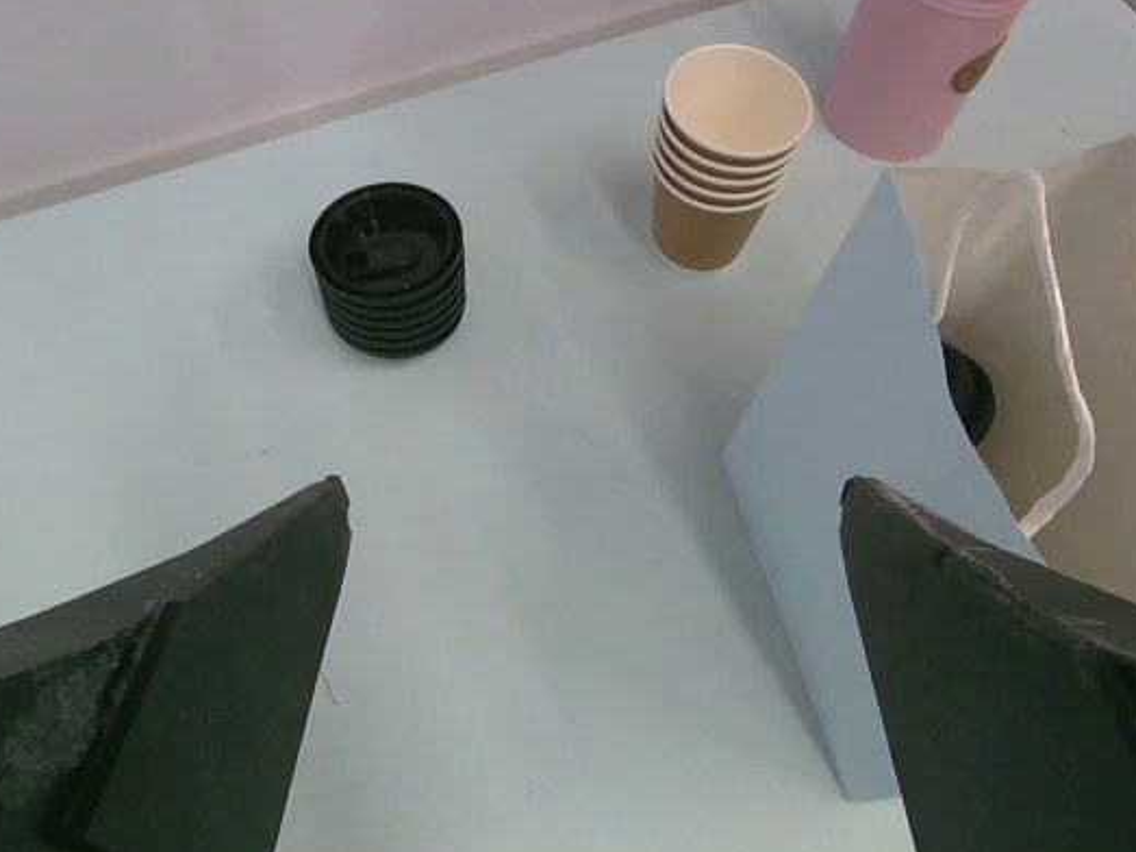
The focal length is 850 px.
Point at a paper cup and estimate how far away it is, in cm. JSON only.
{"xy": [739, 105], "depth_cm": 53.5}
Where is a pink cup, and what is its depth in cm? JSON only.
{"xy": [928, 33], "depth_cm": 56.9}
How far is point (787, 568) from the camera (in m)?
0.462
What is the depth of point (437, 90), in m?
0.661
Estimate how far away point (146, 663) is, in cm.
8.4
